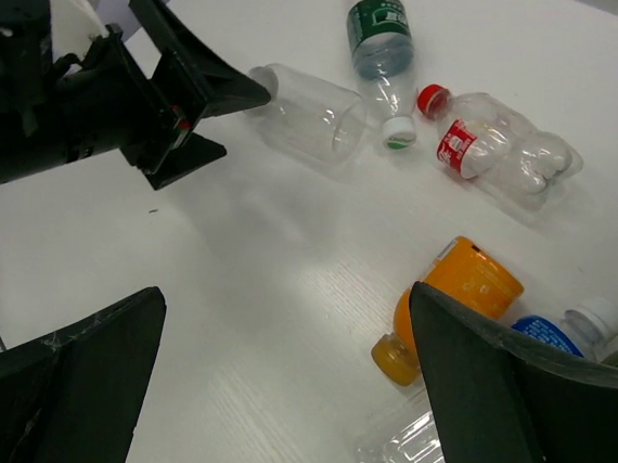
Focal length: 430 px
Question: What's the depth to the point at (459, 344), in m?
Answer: about 0.101 meters

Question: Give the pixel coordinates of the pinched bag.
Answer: I can't tell, because I don't see any pinched bag.

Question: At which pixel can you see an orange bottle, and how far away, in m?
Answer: (475, 280), 0.300 meters

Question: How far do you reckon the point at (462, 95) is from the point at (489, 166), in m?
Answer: about 0.078 meters

